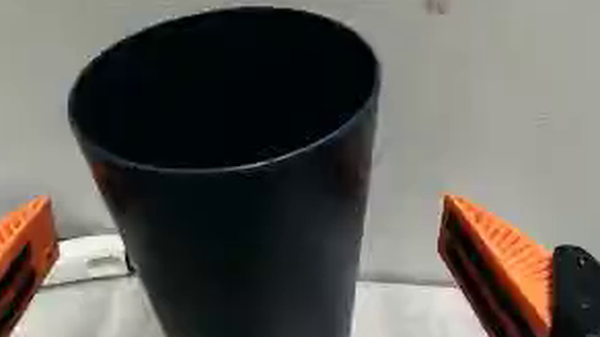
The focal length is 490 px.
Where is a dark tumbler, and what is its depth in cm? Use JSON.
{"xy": [220, 122], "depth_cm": 18.6}
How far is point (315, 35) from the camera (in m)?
0.16
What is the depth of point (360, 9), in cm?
19.0
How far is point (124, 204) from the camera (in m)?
0.12
